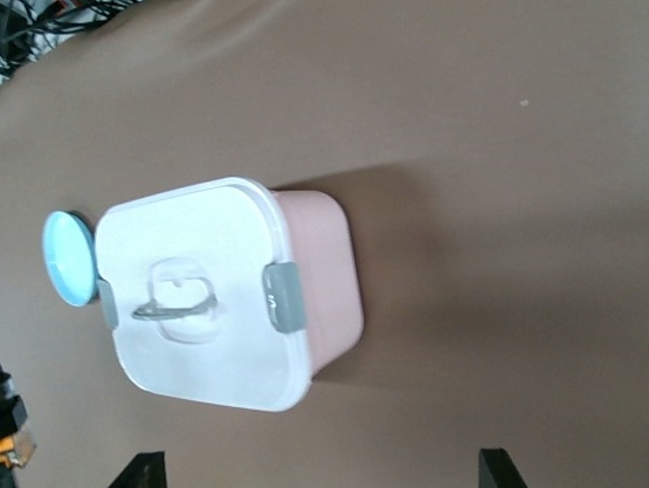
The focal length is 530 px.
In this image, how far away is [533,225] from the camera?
1.591ft

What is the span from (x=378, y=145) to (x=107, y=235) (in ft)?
1.148

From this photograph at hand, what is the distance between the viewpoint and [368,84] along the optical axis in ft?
1.891

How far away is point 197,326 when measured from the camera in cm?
58.3

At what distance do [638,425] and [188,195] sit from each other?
1.577 ft

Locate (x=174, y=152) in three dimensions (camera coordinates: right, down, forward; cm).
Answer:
(-22.0, -13.4, 80.2)

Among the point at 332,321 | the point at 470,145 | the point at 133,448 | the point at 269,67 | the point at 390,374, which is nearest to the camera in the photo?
the point at 470,145

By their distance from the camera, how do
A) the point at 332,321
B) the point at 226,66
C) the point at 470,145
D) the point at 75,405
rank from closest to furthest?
the point at 470,145, the point at 332,321, the point at 226,66, the point at 75,405

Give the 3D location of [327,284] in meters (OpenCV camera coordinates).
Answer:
(0.004, 0.043, 0.558)

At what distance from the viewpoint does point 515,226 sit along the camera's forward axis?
1.626 ft

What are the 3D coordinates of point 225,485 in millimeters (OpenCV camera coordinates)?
(-163, 398, 864)

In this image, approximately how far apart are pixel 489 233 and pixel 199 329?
0.323 m

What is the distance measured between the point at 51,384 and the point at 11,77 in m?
0.664

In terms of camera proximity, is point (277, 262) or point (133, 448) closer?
point (277, 262)

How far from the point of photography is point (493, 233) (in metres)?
0.511

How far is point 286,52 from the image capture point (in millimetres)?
640

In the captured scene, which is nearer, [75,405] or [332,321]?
[332,321]

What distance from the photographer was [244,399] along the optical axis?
21.85 inches

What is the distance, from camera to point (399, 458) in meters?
0.628

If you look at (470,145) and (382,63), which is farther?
(382,63)

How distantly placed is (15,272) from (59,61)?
1.742 feet

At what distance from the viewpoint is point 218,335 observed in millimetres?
562

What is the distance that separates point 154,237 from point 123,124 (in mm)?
347
